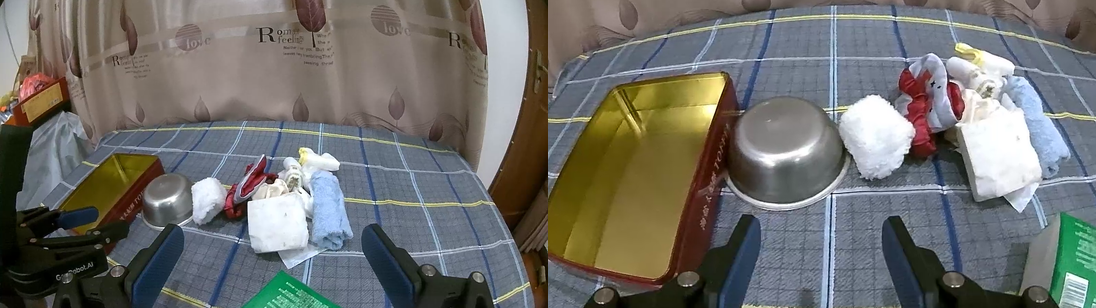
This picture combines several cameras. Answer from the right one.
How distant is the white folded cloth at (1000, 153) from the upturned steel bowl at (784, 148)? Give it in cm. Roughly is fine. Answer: 19 centimeters
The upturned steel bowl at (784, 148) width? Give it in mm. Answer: 111 millimeters
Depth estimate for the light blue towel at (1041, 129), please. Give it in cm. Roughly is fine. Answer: 24 centimeters
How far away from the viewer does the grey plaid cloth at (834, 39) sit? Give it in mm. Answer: 447 millimeters
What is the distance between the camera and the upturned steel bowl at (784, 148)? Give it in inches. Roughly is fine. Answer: 10 inches
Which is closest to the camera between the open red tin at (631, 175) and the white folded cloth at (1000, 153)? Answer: the white folded cloth
